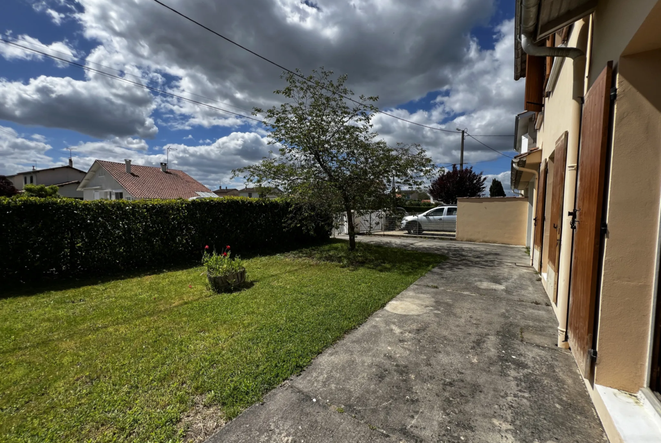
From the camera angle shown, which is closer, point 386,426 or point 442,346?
point 386,426

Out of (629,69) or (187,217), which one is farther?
(187,217)

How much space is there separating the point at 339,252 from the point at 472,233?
686cm

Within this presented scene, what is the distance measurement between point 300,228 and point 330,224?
4.89 ft

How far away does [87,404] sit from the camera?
2.25 m

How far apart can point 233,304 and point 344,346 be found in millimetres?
2206

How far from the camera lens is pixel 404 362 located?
2.93m

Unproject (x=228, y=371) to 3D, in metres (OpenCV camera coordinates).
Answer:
(-0.96, 1.40, 2.69)

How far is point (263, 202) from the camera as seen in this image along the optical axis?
10.5 meters

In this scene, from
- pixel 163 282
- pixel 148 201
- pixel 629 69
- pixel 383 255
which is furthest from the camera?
pixel 383 255

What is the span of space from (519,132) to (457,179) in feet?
39.4

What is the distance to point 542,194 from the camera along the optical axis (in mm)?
6234

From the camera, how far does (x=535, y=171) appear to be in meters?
7.65

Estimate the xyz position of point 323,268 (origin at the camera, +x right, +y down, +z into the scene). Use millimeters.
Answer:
(-185, 1229, 7531)

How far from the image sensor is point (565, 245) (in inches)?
134

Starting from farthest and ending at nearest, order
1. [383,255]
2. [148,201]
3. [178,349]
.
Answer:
1. [383,255]
2. [148,201]
3. [178,349]

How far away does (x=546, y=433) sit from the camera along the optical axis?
6.62 feet

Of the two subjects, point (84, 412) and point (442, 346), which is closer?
point (84, 412)

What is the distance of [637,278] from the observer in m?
1.98

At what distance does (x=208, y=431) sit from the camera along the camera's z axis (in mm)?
2004

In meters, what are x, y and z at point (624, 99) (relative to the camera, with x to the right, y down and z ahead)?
(2.06, -0.86, 2.01)

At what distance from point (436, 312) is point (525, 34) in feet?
11.7

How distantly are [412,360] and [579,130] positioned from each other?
2966 millimetres
